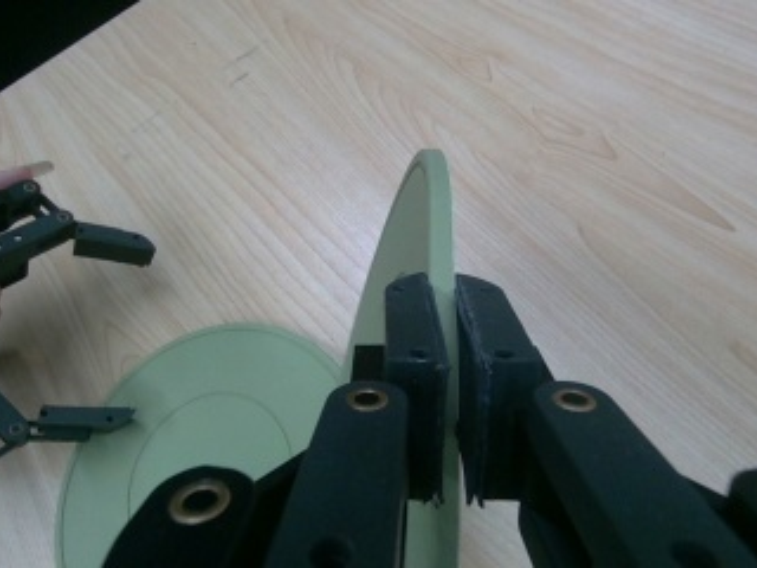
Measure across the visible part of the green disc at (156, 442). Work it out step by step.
True size ≈ 14.6 cm
Edge pixels: (61, 495), (320, 352)
Apparent size = √((320 - 61)² + (495 - 352)²) = 296 px
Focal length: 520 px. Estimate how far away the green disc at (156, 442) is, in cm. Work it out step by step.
Distance = focal length · true size / apparent size = 520 · 14.6 / 296 = 25.6 cm
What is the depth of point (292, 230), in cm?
31.2
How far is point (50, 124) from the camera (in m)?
0.405
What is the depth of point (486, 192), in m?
0.298
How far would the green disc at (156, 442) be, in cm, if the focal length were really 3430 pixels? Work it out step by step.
Distance = focal length · true size / apparent size = 3430 · 14.6 / 296 = 169.2 cm
